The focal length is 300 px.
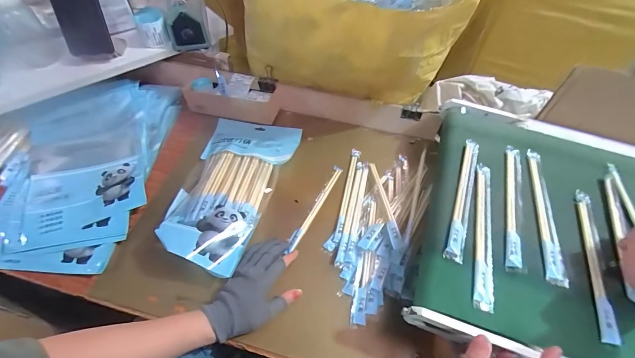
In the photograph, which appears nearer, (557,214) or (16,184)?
(557,214)

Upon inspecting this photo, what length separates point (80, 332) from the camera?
13.74 inches

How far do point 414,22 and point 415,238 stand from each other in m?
0.332

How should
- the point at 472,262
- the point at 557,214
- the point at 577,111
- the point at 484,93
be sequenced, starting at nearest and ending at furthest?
the point at 472,262, the point at 557,214, the point at 577,111, the point at 484,93

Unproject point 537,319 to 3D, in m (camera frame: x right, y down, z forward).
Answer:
(0.264, 0.168, 0.359)

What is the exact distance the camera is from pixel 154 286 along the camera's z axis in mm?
478

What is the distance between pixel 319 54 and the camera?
537mm

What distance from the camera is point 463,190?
1.495 feet

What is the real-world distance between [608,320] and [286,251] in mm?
429

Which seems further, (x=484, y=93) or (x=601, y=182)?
(x=484, y=93)

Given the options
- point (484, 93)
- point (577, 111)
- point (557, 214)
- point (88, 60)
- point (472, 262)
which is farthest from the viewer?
point (484, 93)

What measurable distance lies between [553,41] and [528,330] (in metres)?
0.948

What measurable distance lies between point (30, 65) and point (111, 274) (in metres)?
0.455

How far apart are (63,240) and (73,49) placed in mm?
366

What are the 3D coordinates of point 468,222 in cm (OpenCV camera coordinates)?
(21.4, 6.2, 42.3)

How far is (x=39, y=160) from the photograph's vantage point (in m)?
0.580

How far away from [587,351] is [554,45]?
94.0 centimetres

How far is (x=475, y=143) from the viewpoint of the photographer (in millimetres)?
513

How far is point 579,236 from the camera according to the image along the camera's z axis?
16.58 inches

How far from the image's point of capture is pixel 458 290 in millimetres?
372

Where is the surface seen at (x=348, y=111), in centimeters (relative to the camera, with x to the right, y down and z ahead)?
(7.0, -15.3, 68.2)

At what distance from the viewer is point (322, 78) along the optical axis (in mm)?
589
